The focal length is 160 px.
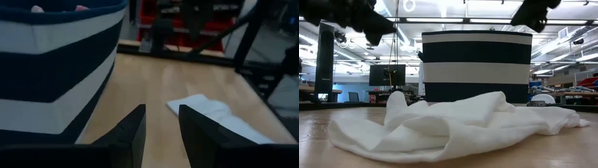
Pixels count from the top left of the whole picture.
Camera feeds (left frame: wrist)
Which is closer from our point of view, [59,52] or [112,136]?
[112,136]

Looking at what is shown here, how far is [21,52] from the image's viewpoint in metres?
0.129

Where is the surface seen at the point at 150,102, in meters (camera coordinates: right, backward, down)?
(0.002, -0.440, 0.050)

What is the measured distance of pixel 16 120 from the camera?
17.4 centimetres

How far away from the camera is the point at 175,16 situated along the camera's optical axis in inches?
16.20

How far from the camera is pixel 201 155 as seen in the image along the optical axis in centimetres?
7.3

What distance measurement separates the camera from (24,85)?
145 mm

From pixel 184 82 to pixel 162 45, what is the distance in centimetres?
23.2

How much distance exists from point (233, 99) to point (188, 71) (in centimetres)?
19.1

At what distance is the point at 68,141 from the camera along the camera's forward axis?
258 mm

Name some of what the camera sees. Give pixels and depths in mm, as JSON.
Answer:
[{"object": "bin wall", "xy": [50, 68], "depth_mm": 161}]

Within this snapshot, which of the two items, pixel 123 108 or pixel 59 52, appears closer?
pixel 59 52

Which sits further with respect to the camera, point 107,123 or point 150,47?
point 150,47

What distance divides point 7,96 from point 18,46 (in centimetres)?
5.8

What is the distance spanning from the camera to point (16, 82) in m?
0.140

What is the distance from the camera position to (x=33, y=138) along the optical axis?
0.204 metres

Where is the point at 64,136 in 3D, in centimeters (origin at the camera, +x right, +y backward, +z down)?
(-12.9, -23.8, 8.0)

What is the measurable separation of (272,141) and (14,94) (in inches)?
17.90
